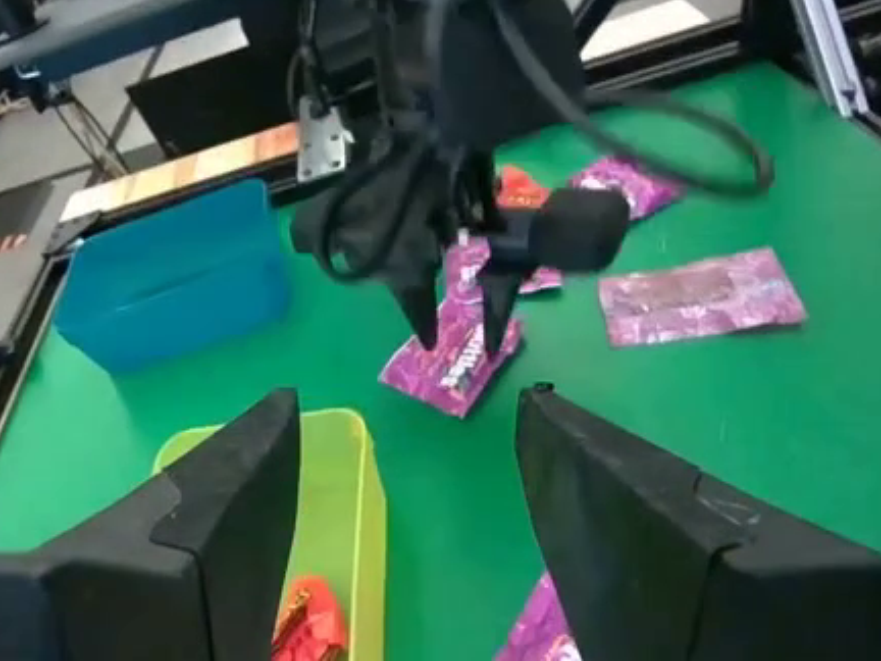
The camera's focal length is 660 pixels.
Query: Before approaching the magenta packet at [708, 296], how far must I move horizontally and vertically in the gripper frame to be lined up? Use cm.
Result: You'd move 21.7cm right and 8.5cm down.
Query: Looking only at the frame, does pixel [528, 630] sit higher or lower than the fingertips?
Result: Pixel [528, 630] is lower in the frame.
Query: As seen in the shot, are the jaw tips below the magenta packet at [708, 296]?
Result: Yes.
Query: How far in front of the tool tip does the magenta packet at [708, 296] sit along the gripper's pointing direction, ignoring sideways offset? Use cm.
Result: Still 29.8cm.
